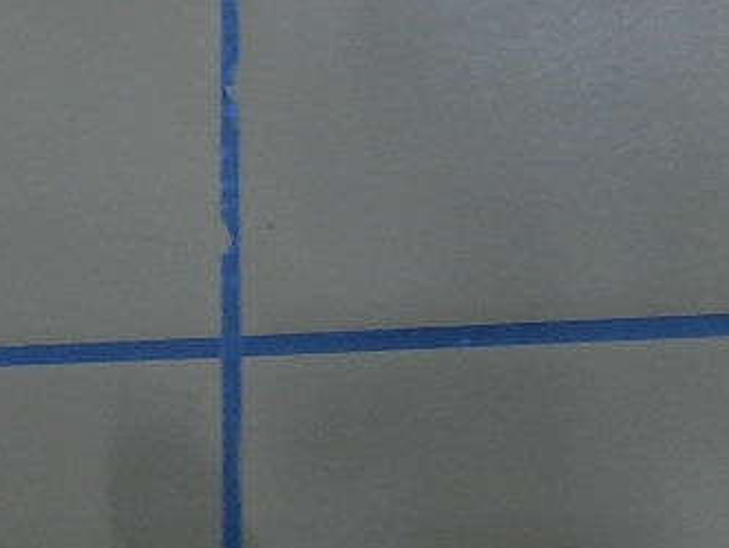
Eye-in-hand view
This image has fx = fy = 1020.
Input: How far back from the lens is the spot at (343, 522)?
Output: Approx. 46.8 cm
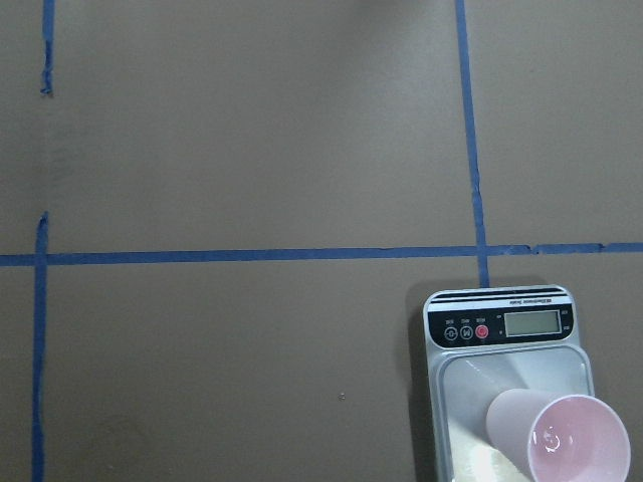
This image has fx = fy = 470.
Input: How far back from the lens is the spot at (289, 53)?
Output: Approx. 45.2 cm
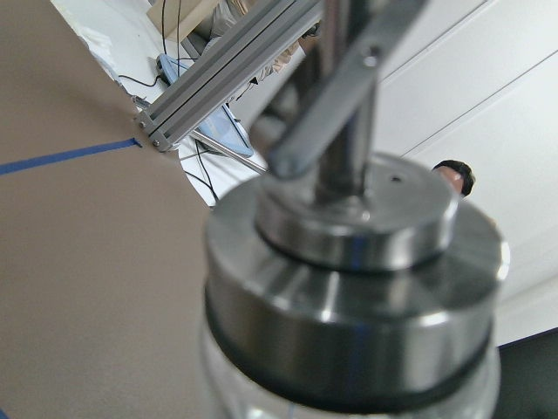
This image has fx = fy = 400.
Input: How far back from the lens is the spot at (135, 319)?
Output: Approx. 40.1 cm
